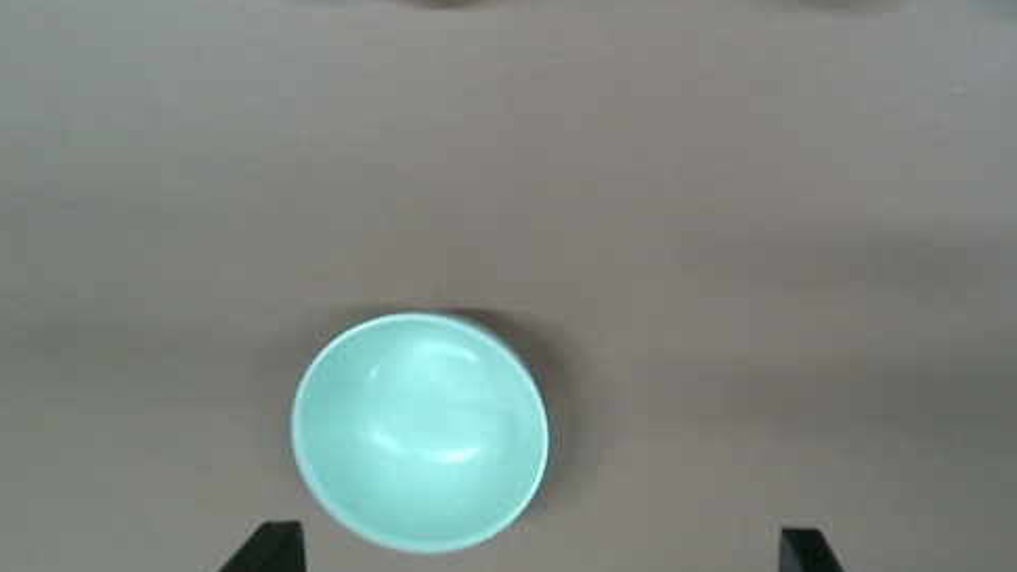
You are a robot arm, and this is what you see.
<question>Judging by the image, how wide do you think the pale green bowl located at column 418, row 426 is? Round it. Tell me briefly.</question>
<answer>Just about 14 cm.</answer>
